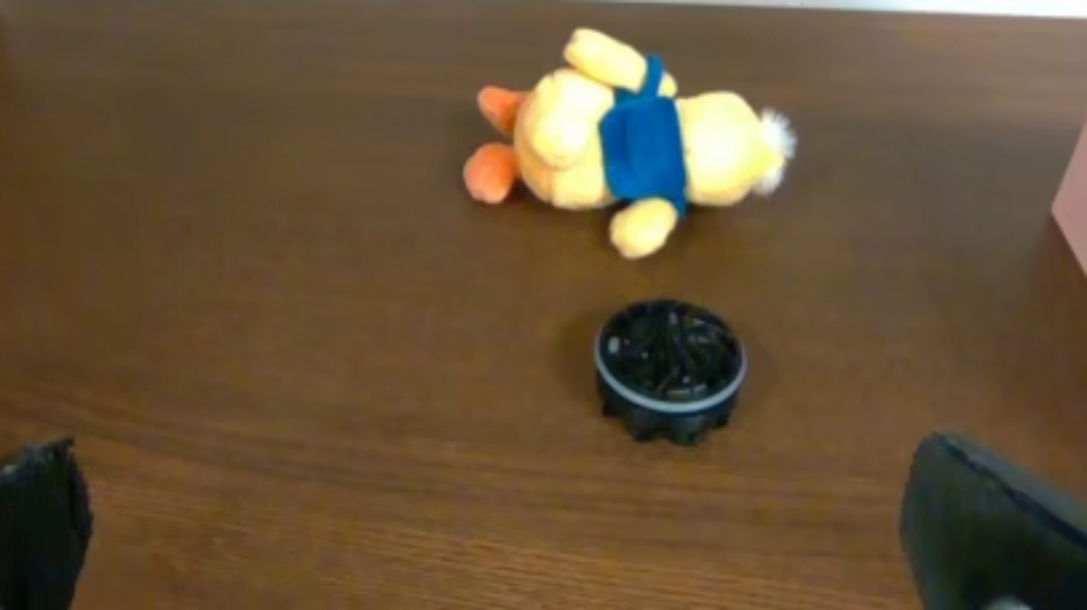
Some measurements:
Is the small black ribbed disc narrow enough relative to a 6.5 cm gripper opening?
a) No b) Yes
b
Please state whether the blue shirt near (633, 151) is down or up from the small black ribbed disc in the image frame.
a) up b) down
a
